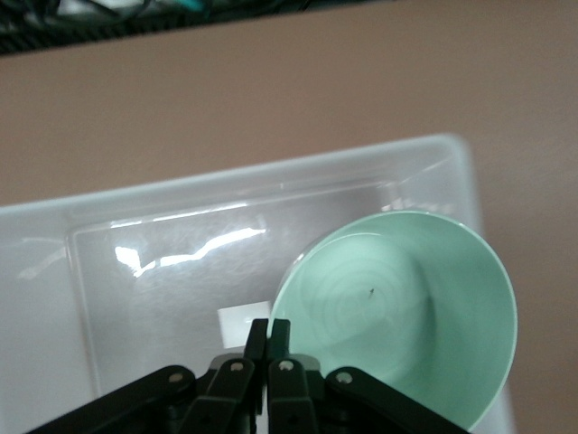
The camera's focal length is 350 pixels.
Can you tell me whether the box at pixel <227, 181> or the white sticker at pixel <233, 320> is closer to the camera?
the box

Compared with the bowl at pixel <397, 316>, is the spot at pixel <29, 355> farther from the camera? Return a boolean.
true

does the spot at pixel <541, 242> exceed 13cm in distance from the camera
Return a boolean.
true

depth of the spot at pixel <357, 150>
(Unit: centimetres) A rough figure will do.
22cm

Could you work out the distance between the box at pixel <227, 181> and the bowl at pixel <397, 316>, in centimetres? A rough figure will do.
14cm

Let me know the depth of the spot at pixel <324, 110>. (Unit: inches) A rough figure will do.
12in

